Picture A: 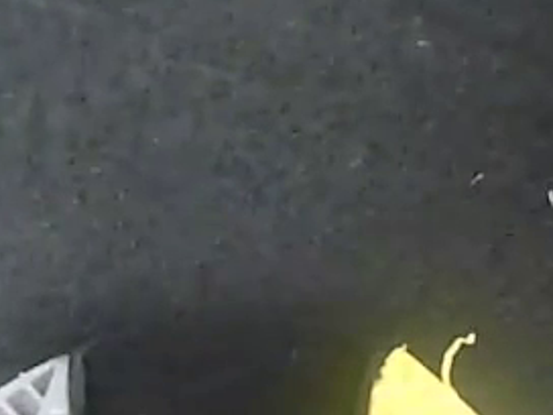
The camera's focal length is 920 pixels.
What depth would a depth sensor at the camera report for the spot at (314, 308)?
about 11.8 centimetres
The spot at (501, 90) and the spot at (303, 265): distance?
about 3.2 centimetres
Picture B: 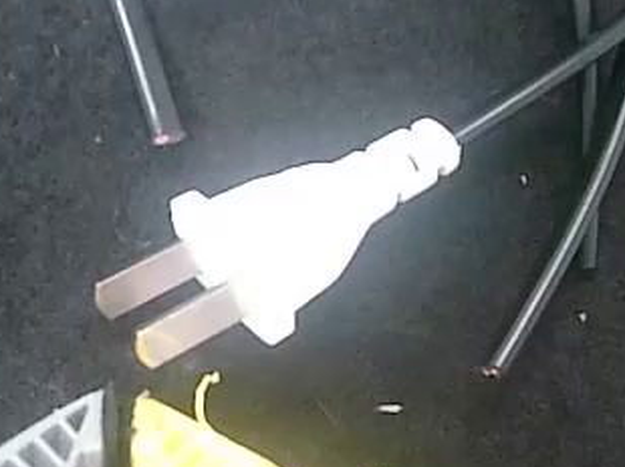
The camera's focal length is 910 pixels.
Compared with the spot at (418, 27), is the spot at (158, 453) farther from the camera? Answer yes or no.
no
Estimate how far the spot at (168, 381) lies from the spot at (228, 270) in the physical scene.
about 2.1 centimetres
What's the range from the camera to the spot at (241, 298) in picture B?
about 13.8 centimetres
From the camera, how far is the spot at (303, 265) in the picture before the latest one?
about 11.7 centimetres
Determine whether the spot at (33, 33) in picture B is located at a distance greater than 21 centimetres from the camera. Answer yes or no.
no
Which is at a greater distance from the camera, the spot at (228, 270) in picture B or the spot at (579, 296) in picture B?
the spot at (579, 296) in picture B
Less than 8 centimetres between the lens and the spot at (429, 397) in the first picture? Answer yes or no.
no
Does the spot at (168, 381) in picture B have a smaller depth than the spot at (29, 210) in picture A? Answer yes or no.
no
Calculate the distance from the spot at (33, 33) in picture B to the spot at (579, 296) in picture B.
about 9.9 centimetres
